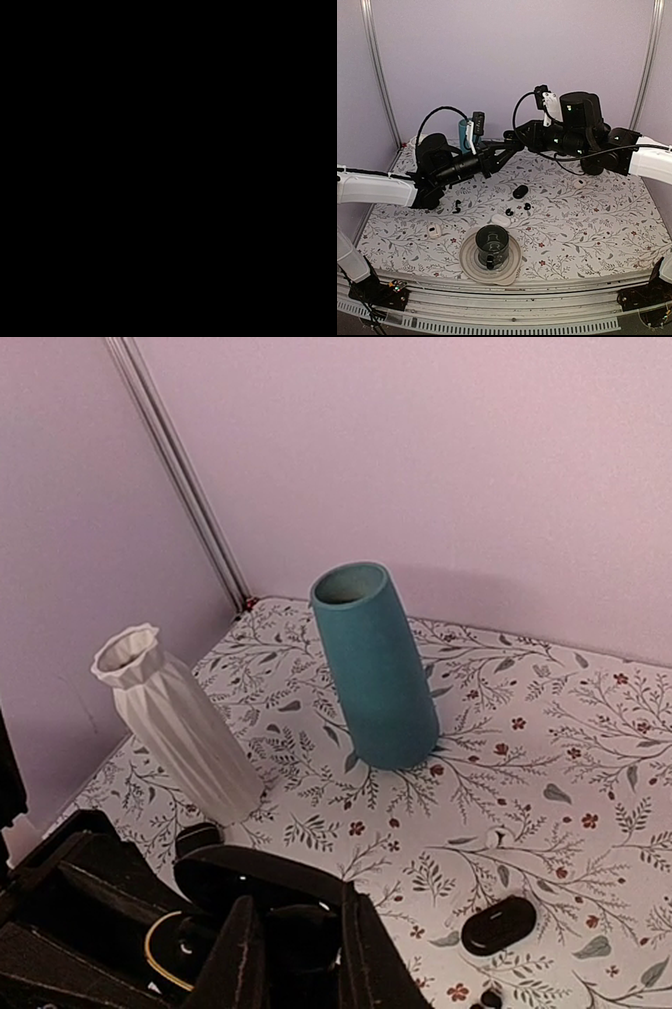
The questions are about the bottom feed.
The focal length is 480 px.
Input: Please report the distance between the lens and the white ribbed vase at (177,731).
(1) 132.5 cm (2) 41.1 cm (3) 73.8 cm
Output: (2)
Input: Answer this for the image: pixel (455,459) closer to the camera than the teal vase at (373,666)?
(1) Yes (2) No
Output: (2)
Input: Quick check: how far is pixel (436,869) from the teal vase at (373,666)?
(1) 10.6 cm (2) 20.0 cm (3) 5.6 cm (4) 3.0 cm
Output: (2)
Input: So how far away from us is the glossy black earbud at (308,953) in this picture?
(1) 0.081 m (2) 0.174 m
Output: (1)
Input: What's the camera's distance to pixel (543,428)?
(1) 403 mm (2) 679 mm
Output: (1)
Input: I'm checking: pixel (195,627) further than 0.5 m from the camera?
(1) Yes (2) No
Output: (1)
